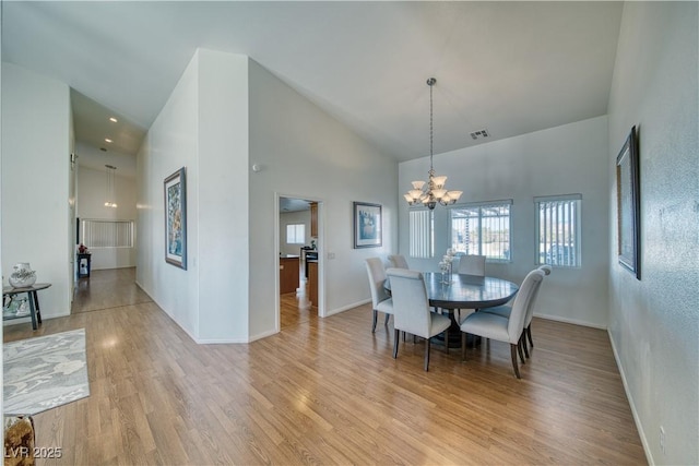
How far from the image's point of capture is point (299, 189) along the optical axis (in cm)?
433

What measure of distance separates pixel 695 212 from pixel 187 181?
182 inches

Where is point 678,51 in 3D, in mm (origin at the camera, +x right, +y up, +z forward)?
(1786, 983, 1549)

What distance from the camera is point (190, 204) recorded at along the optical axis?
3.77 m

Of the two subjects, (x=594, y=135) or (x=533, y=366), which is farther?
(x=594, y=135)

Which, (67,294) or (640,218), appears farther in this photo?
(67,294)

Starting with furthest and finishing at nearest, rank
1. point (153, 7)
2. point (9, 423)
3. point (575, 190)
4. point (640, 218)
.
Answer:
point (575, 190) > point (153, 7) > point (640, 218) > point (9, 423)

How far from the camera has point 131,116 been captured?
5.41m

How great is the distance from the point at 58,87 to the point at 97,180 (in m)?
6.39

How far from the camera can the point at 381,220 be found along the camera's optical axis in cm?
604

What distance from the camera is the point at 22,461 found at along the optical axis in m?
1.44

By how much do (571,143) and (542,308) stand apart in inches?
103

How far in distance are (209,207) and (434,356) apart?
327cm

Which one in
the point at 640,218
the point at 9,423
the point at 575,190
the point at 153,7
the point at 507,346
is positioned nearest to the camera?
the point at 9,423

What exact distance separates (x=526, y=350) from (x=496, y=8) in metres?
3.65

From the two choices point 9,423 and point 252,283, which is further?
point 252,283

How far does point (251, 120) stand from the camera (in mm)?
3707

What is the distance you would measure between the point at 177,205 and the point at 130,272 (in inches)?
286

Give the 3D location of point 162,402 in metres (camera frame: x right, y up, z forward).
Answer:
(-1.63, -1.47, 2.49)

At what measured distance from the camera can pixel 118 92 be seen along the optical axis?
462 cm

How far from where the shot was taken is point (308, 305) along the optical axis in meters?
5.44

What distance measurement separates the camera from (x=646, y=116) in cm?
208

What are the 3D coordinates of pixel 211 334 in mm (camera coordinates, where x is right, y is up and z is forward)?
(-1750, -1286, 3617)
